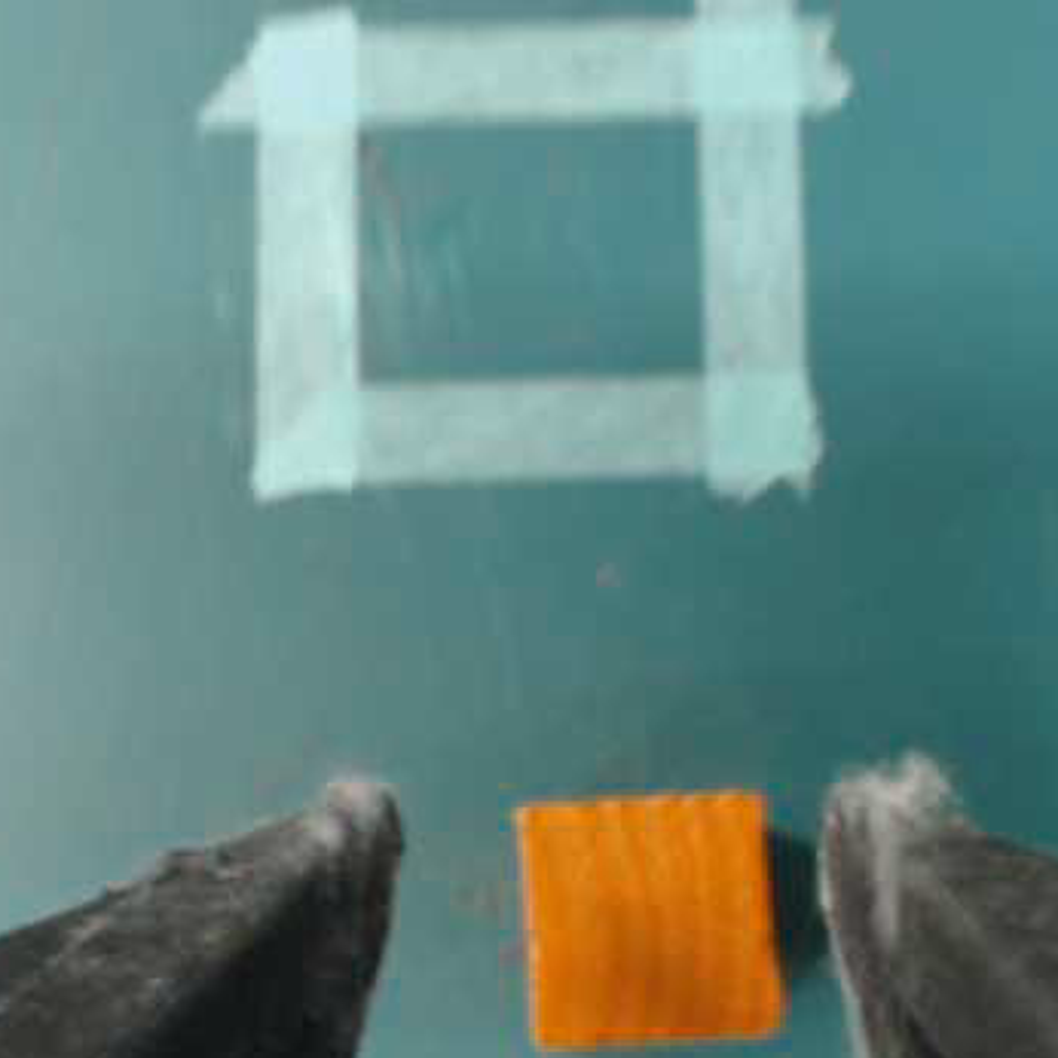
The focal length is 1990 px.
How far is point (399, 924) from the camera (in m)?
0.221
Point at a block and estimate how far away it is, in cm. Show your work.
Position in the image: (646, 921)
Opposite edges: (527, 930), (771, 912)
Apparent span = sqrt((771 - 527)**2 + (930 - 912)**2) = 245 px
True span ~ 2.4 cm
Distance = focal length * true span / apparent span = 1990 * 2.4 / 245 = 19.5 cm
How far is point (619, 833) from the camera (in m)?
0.193
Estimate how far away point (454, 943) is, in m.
0.221
